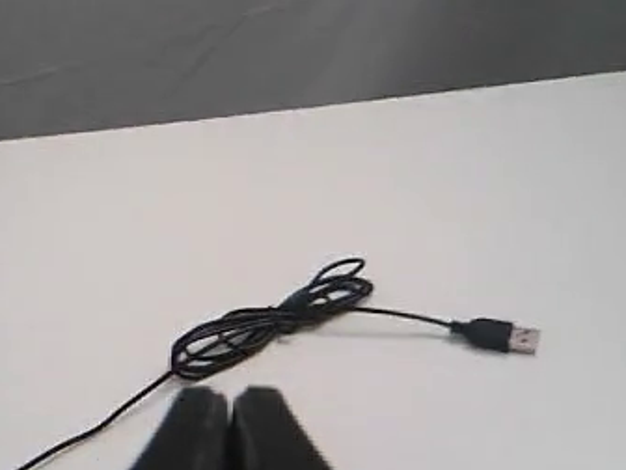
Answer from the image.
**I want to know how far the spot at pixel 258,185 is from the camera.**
about 0.614 meters

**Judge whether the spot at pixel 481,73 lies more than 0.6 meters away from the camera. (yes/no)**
yes

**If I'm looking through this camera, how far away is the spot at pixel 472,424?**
about 0.423 meters

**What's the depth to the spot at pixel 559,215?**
about 0.545 meters

